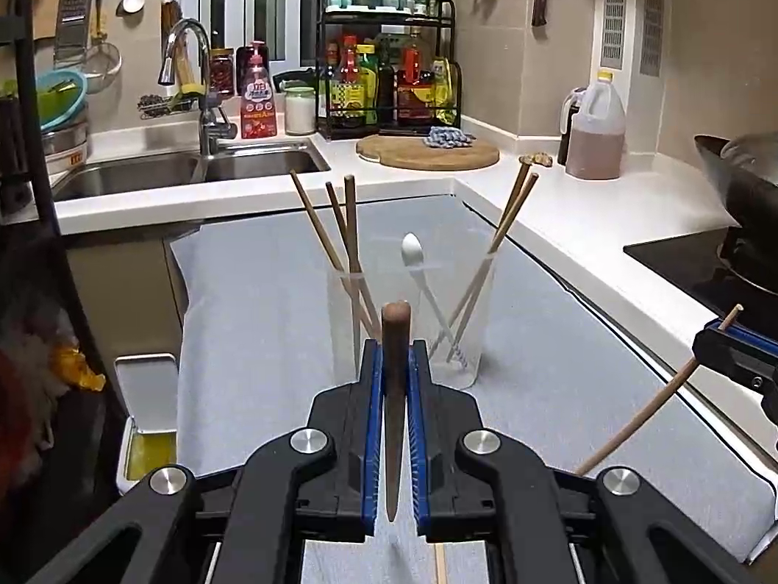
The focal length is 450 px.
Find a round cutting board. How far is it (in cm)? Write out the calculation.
Location: (429, 151)
Edges: (356, 152), (499, 156)
Apparent span = sqrt((499 - 356)^2 + (156 - 152)^2) = 143 px
True span: about 33.6 cm
Depth = focal length * true span / apparent span = 450 * 33.6 / 143 = 105.7 cm
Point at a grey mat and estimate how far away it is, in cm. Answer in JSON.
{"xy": [264, 335], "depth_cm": 50.2}
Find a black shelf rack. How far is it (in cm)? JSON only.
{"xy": [39, 176], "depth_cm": 60.7}
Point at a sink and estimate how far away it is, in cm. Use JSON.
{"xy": [161, 169], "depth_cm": 109.1}
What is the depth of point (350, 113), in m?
1.208
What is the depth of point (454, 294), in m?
0.385
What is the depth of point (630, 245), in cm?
61.8
